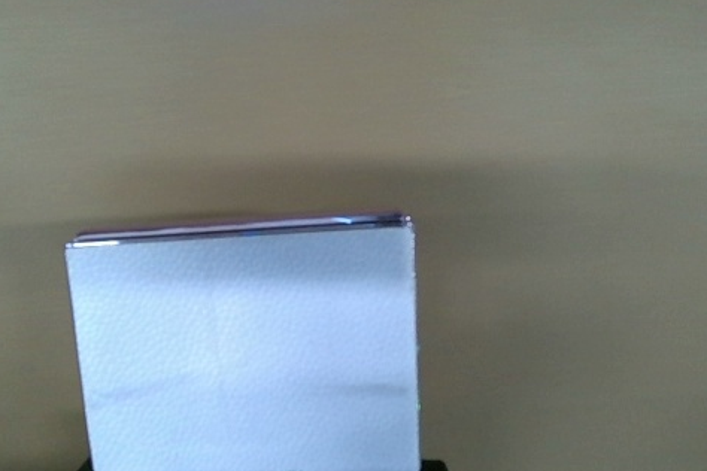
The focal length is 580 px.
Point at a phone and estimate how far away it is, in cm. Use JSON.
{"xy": [249, 348], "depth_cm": 12.2}
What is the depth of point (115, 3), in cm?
15.9
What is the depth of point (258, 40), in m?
0.167
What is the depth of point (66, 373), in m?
0.181
